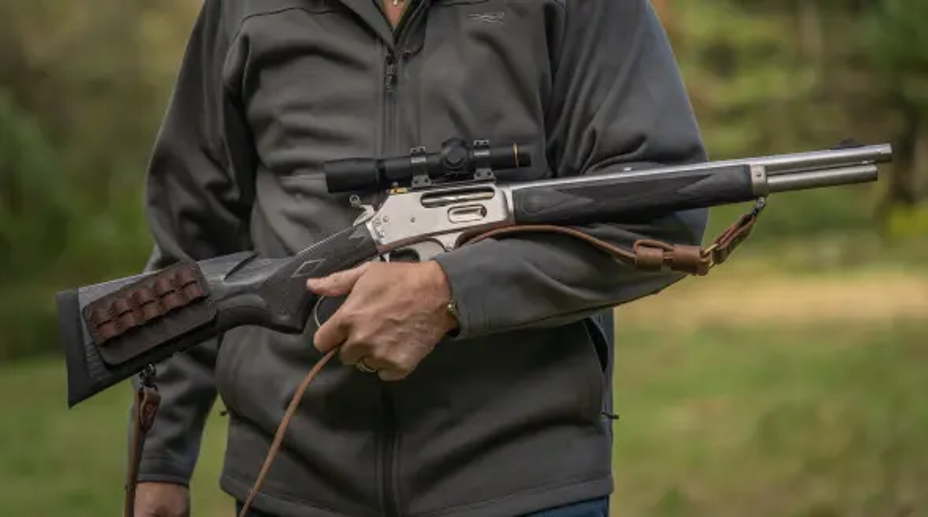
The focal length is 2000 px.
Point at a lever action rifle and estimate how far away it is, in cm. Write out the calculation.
Pixel: (423, 234)
Opposite edges: (63, 322), (889, 145)
Apparent span = √((889 − 63)² + (322 − 145)²) = 845 px
Physical span ≈ 94.4 cm
Depth = focal length × physical span / apparent span = 2000 × 94.4 / 845 = 223.4 cm
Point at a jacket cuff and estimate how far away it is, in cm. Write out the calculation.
Pixel: (467, 289)
Opposite edges: (462, 248), (471, 338)
Apparent span = √((471 − 462)² + (338 − 248)²) = 90 px
Physical span ≈ 9.7 cm
Depth = focal length × physical span / apparent span = 2000 × 9.7 / 90 = 215.6 cm
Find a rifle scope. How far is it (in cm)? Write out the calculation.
Pixel: (424, 166)
Opposite edges: (326, 178), (530, 155)
Apparent span = √((530 − 326)² + (178 − 155)²) = 205 px
Physical span ≈ 22.6 cm
Depth = focal length × physical span / apparent span = 2000 × 22.6 / 205 = 220.5 cm
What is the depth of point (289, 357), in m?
2.31
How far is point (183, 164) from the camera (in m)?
2.50
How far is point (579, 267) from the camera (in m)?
2.18
